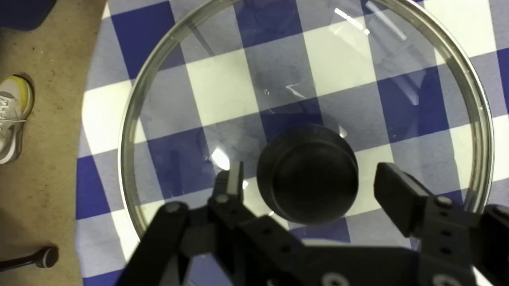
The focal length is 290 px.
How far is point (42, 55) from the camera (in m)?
0.889
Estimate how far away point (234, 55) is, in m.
0.197
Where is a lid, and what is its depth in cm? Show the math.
Location: (262, 68)
Endpoints: (125, 111), (491, 127)
Size in pixels = √((491 − 125)² + (127 − 111)²) = 366 px
Actual size ≈ 24.4 cm
Depth = focal length × actual size / size in pixels = 290 × 24.4 / 366 = 19.3 cm
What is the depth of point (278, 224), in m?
0.098
